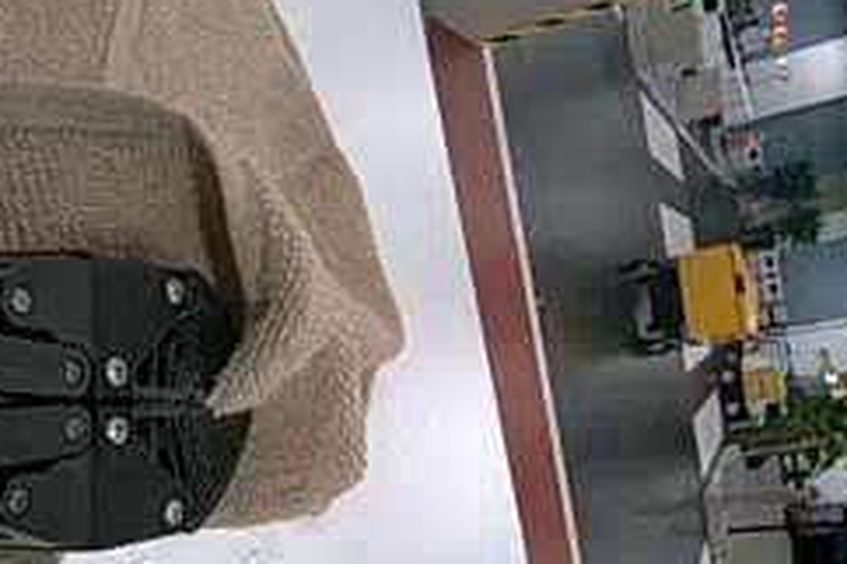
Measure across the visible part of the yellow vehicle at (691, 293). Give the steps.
Real size ≈ 53.7 cm
Opposite edges: (685, 255), (699, 342)
Size in pixels = sqrt((699 - 685)^2 + (342 - 255)^2) = 88 px
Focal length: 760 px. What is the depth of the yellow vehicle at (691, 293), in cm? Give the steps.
Distance from the camera = focal length * real size / size in pixels = 760 * 53.7 / 88 = 463.8 cm
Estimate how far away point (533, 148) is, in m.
3.50
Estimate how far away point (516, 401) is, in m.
2.85
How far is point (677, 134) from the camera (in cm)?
828.7
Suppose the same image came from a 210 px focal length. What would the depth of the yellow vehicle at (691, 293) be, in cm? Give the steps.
Distance from the camera = focal length * real size / size in pixels = 210 * 53.7 / 88 = 128.1 cm
